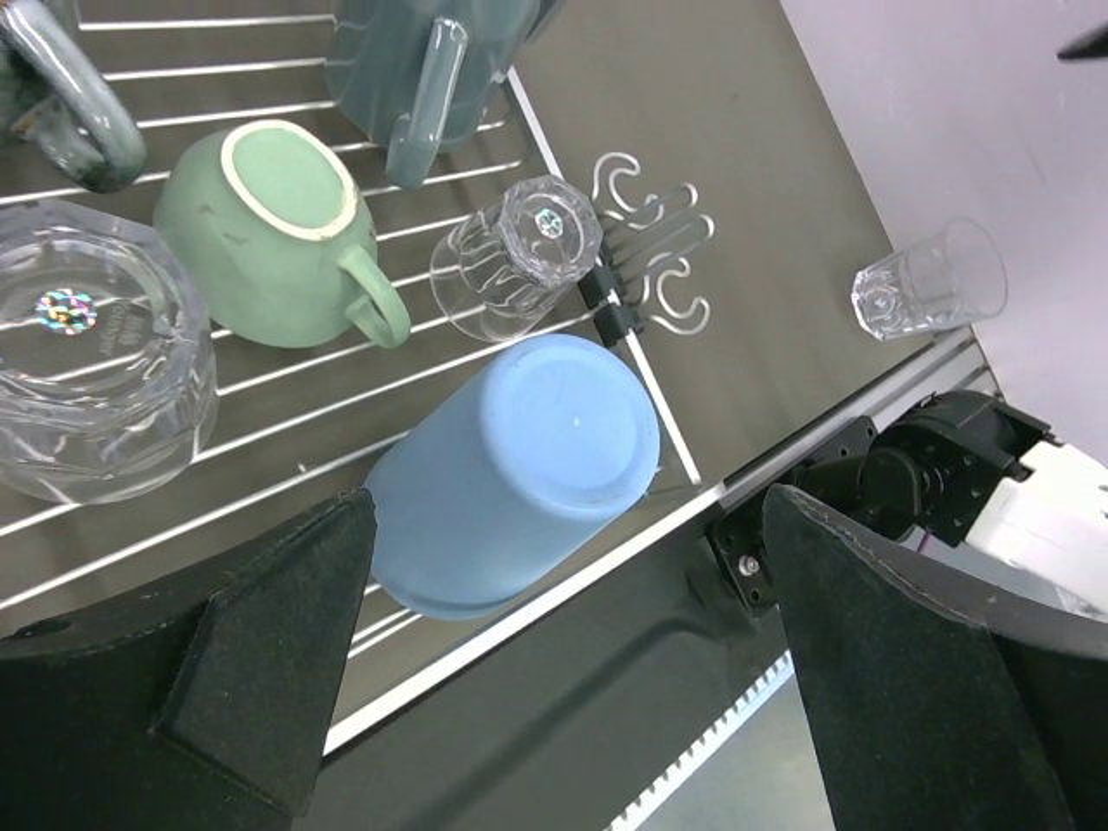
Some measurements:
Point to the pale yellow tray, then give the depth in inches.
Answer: No pale yellow tray visible
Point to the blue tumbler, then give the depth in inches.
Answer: column 520, row 459, 8 in
